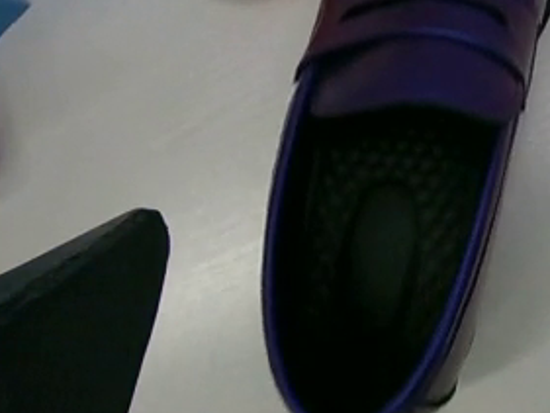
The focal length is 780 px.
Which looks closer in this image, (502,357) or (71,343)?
(71,343)

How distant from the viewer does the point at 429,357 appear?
24.9cm

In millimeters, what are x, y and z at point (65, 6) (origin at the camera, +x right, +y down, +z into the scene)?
(-103, -100, 400)

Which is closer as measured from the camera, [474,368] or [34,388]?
[34,388]

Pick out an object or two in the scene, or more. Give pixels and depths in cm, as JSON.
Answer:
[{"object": "dark purple loafer", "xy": [427, 38], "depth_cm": 25.1}]

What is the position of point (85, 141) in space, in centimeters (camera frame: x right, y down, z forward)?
(-9.1, -3.2, 39.8)

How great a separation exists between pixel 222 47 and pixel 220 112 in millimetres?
31

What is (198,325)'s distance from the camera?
1.249 ft

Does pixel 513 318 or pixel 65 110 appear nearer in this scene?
pixel 513 318

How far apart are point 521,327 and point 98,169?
0.214 metres

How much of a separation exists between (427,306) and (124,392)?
0.184m

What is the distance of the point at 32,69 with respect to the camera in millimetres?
407

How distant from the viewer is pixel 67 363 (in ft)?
0.383

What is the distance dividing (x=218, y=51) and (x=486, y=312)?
17.3cm

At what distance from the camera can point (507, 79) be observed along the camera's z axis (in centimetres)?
24.7

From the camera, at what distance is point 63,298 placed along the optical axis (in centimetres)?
11.5

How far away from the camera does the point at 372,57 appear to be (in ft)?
0.860

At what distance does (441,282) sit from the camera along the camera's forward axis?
0.992 feet
